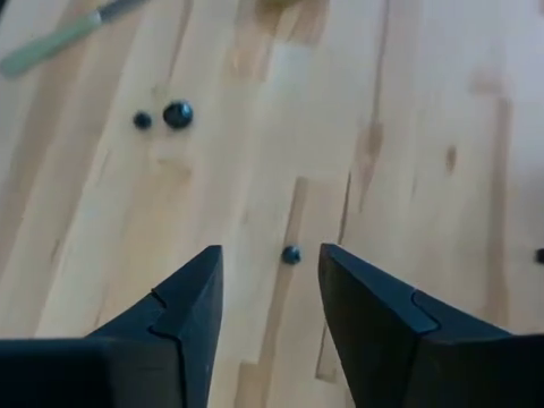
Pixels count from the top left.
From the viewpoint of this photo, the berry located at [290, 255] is 29.7 cm away.
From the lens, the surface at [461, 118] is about 33.8 cm away.
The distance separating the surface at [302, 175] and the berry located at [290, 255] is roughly 7.0 cm.
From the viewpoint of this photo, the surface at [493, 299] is 30.3 cm away.
